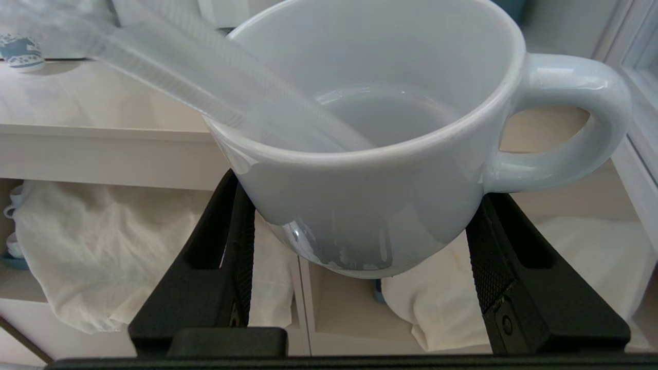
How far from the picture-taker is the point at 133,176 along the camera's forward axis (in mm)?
488

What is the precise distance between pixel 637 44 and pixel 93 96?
0.731 m

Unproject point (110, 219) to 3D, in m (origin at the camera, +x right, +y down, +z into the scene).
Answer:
(-0.496, 0.081, 0.747)

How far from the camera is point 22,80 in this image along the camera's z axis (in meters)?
0.577

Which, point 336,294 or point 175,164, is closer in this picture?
point 175,164

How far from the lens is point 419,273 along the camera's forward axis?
2.195ft

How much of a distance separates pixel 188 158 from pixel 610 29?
1.760 feet

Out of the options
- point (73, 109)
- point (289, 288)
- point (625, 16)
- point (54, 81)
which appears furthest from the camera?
point (289, 288)

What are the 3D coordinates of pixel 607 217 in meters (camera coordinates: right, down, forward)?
(0.354, 0.044, 0.426)

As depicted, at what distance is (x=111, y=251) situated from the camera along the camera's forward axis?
769 millimetres

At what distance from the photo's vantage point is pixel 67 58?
65.2 cm

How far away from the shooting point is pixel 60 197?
79.9 cm

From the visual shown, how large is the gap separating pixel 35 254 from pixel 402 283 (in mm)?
852

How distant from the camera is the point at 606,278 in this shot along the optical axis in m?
0.624

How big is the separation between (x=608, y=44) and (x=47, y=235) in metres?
1.107

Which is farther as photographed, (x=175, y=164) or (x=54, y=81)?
(x=54, y=81)

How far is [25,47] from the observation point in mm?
597
